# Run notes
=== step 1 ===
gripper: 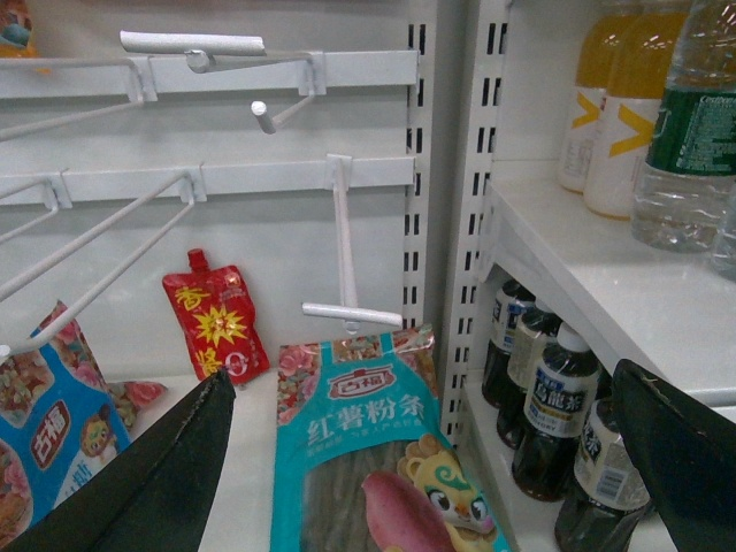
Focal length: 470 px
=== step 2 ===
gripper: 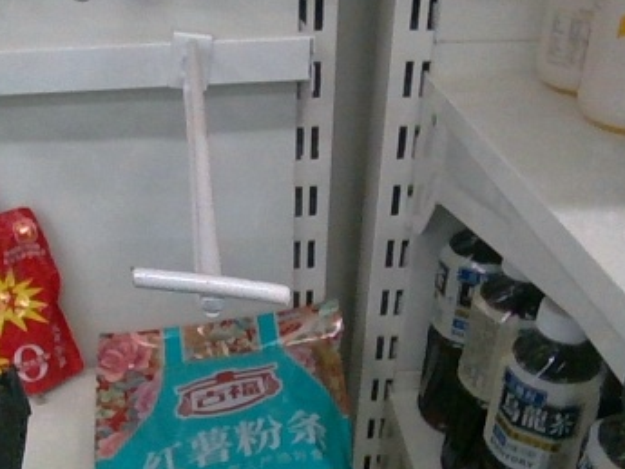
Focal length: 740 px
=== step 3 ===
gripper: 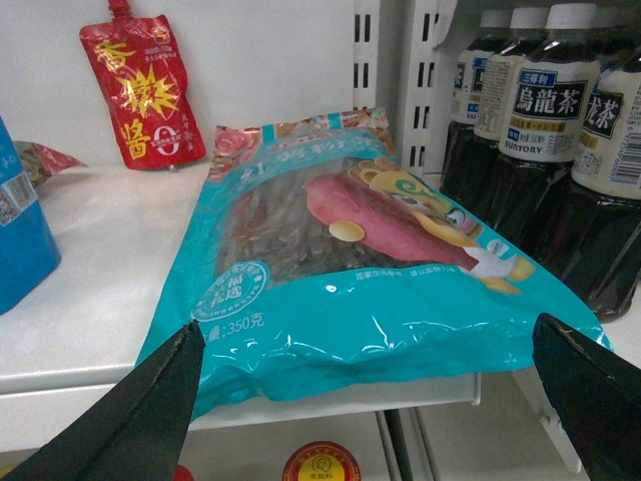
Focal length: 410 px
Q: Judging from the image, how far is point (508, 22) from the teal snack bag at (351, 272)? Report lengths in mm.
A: roughly 352 millimeters
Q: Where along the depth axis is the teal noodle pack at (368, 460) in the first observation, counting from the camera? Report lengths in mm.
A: roughly 426 millimeters
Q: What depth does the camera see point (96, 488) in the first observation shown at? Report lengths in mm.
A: roughly 66 millimeters
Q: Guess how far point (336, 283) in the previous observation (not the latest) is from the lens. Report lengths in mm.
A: roughly 638 millimeters
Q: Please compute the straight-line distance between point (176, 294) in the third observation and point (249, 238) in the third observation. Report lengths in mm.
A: roughly 55 millimeters
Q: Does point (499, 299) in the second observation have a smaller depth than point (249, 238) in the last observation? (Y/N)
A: N
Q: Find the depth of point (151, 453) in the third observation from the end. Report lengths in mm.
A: roughly 73 millimeters
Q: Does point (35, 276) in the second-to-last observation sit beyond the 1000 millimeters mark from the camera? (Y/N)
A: N
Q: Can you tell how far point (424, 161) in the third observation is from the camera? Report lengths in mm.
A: roughly 528 millimeters
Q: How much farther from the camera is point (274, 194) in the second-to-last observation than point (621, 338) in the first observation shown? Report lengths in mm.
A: 291 millimeters
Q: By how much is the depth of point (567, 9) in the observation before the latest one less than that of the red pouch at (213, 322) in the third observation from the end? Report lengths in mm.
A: 77 millimeters
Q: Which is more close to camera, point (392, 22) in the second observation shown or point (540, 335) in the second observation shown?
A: point (540, 335) in the second observation shown
